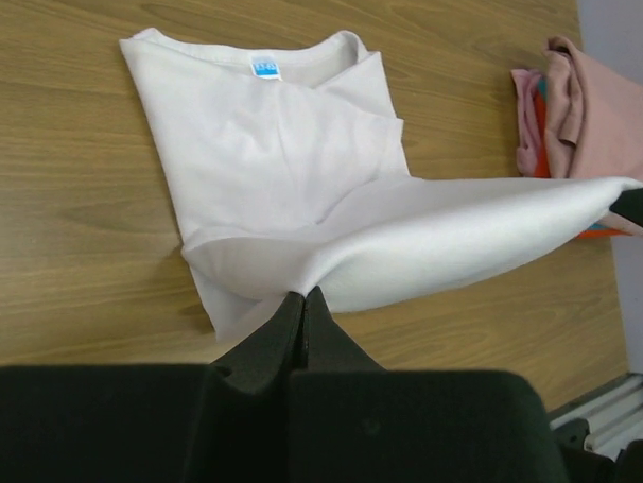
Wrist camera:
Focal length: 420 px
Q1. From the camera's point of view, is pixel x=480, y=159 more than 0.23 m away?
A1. yes

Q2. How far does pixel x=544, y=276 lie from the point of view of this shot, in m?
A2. 0.537 m

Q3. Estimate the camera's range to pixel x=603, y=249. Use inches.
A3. 25.3 in

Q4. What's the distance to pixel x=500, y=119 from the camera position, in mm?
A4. 522 mm

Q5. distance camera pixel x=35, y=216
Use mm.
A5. 241 mm

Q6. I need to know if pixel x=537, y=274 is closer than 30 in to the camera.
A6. yes

